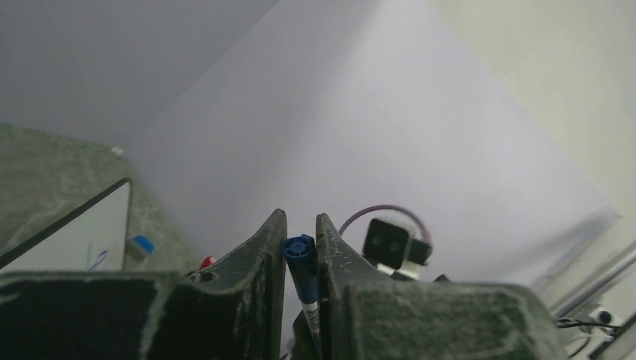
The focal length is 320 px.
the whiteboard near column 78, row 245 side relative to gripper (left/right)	left
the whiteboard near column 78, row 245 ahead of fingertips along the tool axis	66 mm
